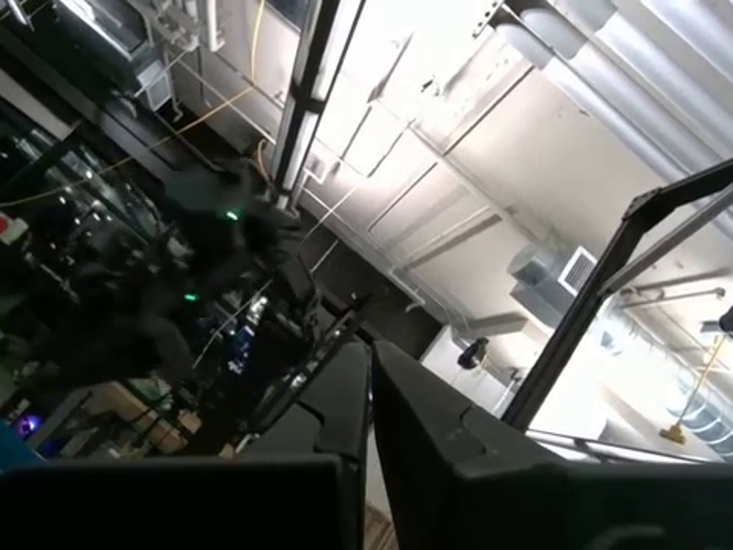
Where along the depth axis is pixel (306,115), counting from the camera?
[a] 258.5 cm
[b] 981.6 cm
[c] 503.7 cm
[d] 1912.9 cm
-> [a]
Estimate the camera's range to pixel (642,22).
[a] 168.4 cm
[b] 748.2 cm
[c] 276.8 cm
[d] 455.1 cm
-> [a]
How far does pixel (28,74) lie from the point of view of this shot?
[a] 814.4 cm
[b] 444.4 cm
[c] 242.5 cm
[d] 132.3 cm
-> [b]
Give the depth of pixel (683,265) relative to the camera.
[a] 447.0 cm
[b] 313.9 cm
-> [b]
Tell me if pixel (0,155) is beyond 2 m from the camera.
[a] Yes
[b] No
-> [a]
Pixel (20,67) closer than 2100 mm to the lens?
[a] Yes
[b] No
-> [b]
